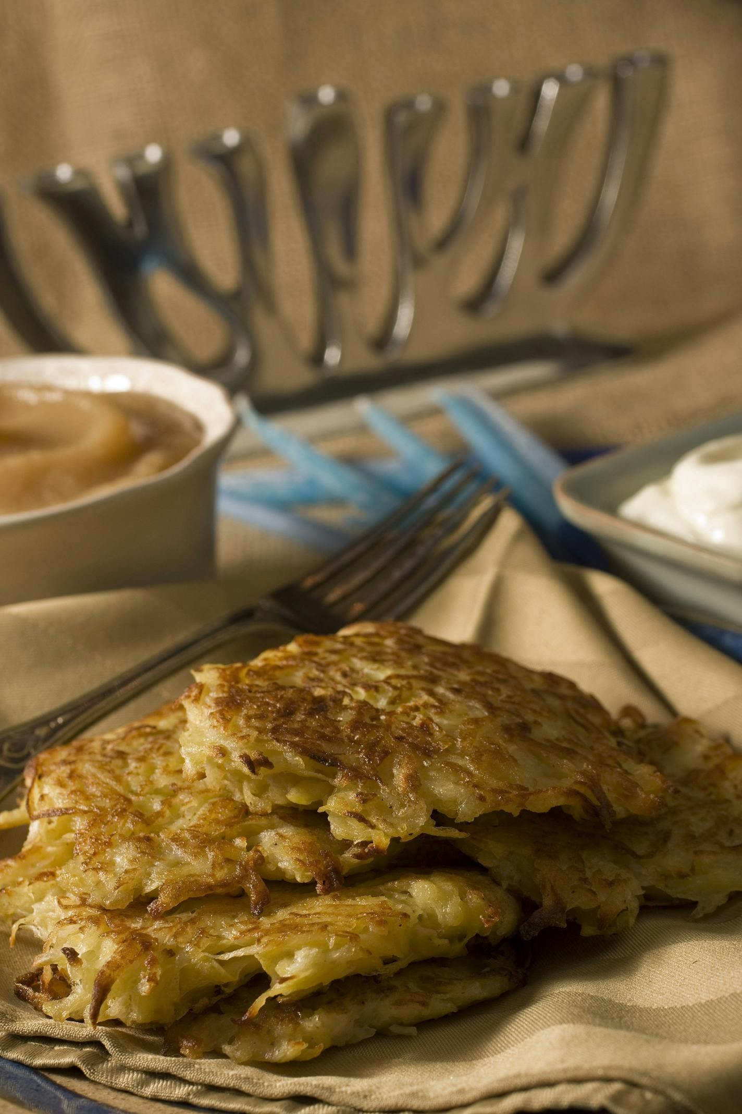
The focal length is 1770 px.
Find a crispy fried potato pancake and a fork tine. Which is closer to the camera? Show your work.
Crispy fried potato pancake: pixel (252, 943), depth ≈ 26.7 cm
Fork tine: pixel (375, 533), depth ≈ 39.8 cm
Depths: 26.7 < 39.8
Closer to the camera: crispy fried potato pancake
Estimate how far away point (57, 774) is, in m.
0.297
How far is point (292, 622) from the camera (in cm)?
36.9
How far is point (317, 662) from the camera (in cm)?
31.4
